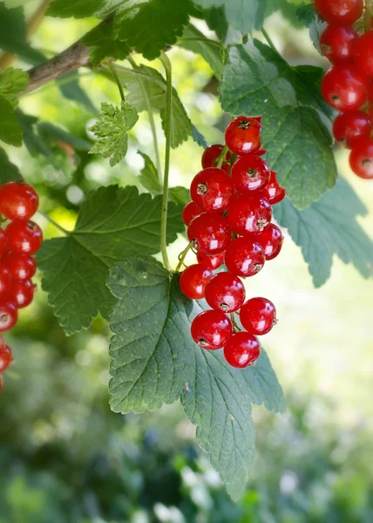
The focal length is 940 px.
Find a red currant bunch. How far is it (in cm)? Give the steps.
Position in the image: (232, 241)
Edges: (227, 360), (237, 118)
Span in pixels = sqrt((237 - 227)**2 + (360 - 118)**2) = 242 px
Real span ~ 5.5 cm
Depth = focal length * real span / span in pixels = 940 * 5.5 / 242 = 21.4 cm
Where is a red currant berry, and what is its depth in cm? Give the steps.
Position in the image: (344, 88)
Edges: (330, 67), (358, 107)
Span in pixels = sqrt((358 - 330)**2 + (107 - 67)**2) = 49 px
Real span ~ 1.0 cm
Depth = focal length * real span / span in pixels = 940 * 1.0 / 49 = 19.2 cm
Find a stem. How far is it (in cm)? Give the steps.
Position in the image: (167, 159)
Edges: (164, 52), (166, 267)
Span in pixels = sqrt((166 - 164)**2 + (267 - 52)**2) = 215 px
Real span ~ 5.3 cm
Depth = focal length * real span / span in pixels = 940 * 5.3 / 215 = 23.2 cm
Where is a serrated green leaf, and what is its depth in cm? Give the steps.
Position in the image: (283, 117)
Edges: (245, 45), (323, 192)
Span in pixels = sqrt((323 - 245)**2 + (192 - 45)**2) = 166 px
Real span ~ 3.5 cm
Depth = focal length * real span / span in pixels = 940 * 3.5 / 166 = 19.8 cm
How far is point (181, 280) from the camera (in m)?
0.218
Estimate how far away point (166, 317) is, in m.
0.217
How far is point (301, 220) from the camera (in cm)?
27.1
